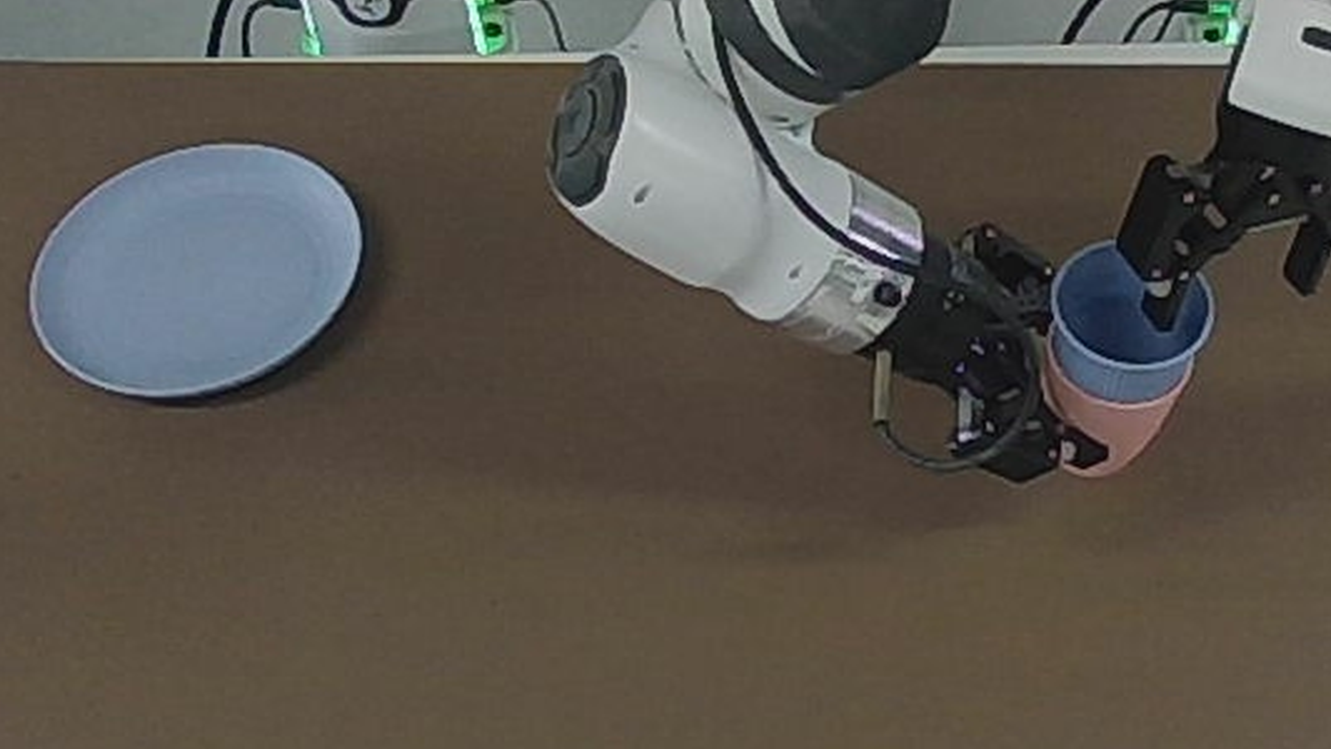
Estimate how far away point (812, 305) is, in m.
0.743
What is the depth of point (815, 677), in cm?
93.3
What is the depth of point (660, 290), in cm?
111.1
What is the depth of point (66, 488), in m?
0.998
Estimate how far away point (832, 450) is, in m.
1.030
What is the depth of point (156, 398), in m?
1.043
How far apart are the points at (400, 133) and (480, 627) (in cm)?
43.4
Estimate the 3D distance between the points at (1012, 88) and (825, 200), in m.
0.544
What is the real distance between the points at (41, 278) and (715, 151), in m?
0.633
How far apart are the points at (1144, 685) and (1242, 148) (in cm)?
37.1
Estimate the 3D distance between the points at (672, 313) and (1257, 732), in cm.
48.8
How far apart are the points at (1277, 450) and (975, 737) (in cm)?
29.6
